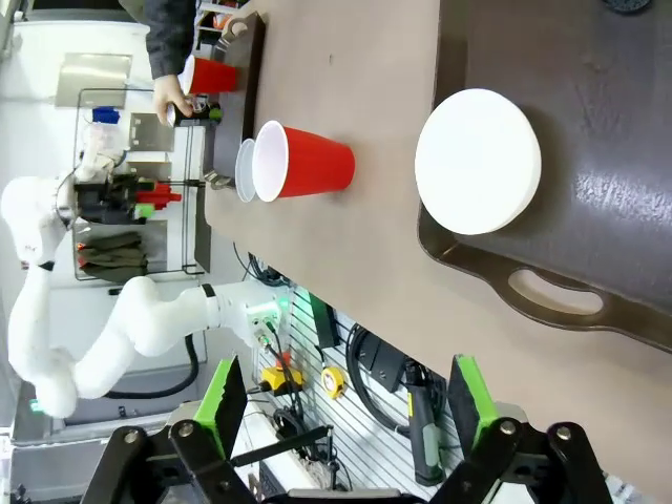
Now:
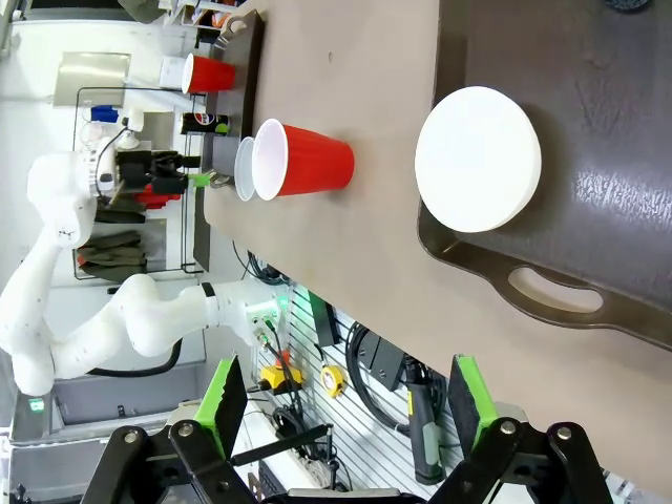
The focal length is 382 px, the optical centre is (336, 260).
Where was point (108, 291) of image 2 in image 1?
[109, 292]
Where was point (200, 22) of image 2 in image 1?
[201, 23]
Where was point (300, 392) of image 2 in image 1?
[301, 393]
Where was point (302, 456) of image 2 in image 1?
[303, 457]
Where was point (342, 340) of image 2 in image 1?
[343, 342]
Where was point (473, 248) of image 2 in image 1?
[473, 250]
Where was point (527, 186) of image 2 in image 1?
[527, 188]
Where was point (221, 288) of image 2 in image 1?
[221, 289]
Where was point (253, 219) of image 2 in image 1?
[254, 221]
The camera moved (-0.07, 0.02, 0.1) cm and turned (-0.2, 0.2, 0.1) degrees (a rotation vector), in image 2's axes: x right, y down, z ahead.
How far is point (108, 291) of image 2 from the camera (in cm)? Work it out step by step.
In image 1: (109, 292)
Lens distortion: too large to triangulate
Depth: about 382.9 cm
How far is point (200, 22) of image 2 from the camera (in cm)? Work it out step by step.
In image 1: (201, 23)
Lens distortion: too large to triangulate
Depth: about 271.2 cm
